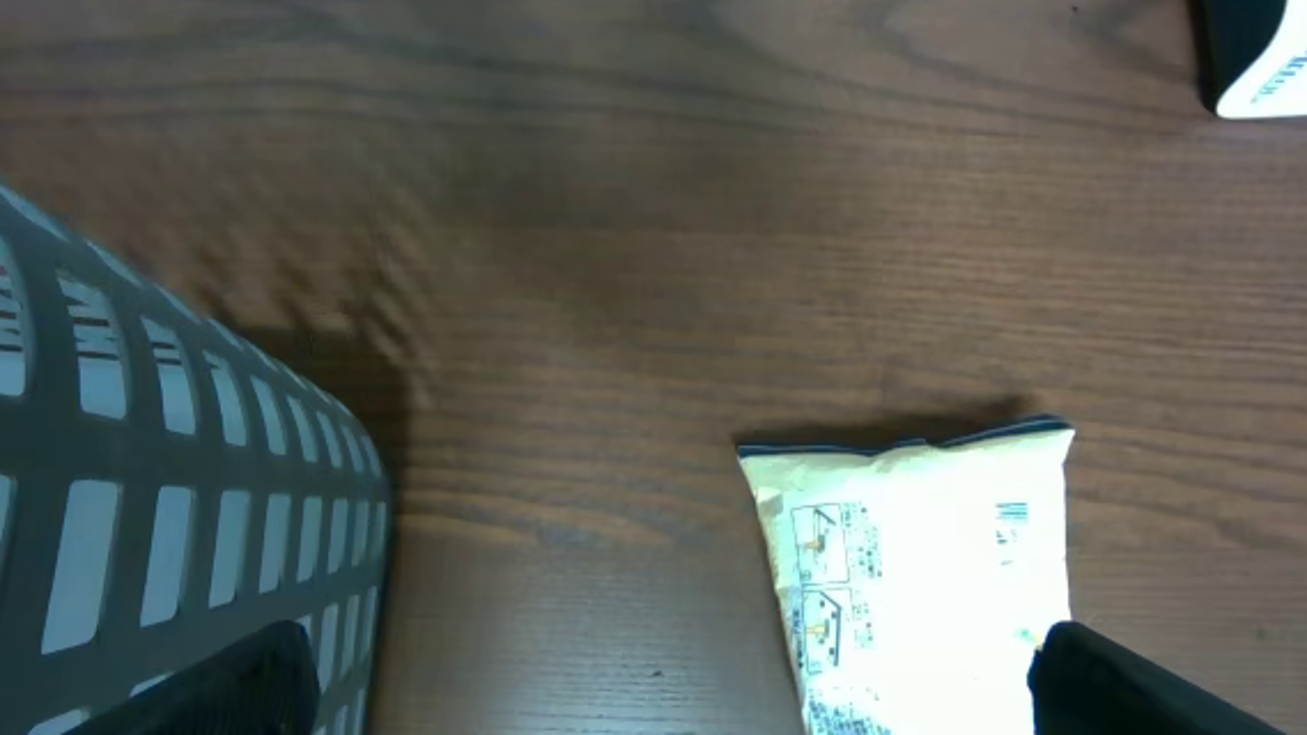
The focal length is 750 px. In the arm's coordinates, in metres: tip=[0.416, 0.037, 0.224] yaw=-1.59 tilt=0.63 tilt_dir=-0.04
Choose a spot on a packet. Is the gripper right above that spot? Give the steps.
Packet: at (915, 529)
Spot straight below the gripper: (654, 571)
Offset right in the picture: about 0.100 m
Offset up in the picture: about 0.019 m
Picture right, in the arm's axes = (cos(yaw), sin(yaw)) = (cos(-1.59), sin(-1.59)) = (-0.019, -1.000)
Picture up, in the arm's axes = (-sin(yaw), cos(yaw)) = (1.000, -0.019)
Move = offset right * picture right + offset up * picture up = 0.100 * (-0.019, -1.000) + 0.019 * (1.000, -0.019) = (0.017, -0.100) m
Goal = tip + move = (0.416, 0.037) + (0.017, -0.100) = (0.433, -0.063) m
Length of the move = sqrt(0.017^2 + (-0.100)^2) = 0.101 m
Lined up (within 0.02 m)? 0.101 >= 0.02, so no
